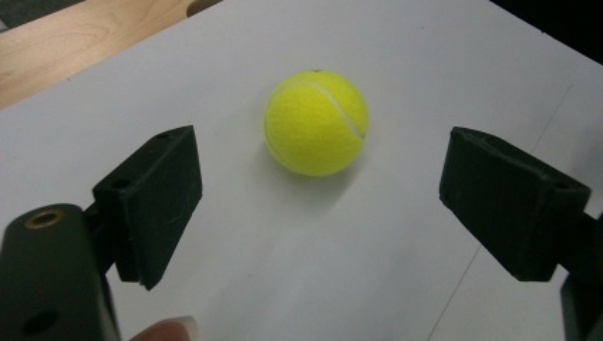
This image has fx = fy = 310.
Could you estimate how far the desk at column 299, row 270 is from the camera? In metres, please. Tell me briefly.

The depth at the desk is 0.185 m.

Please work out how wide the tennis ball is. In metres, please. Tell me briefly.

The width of the tennis ball is 0.061 m.

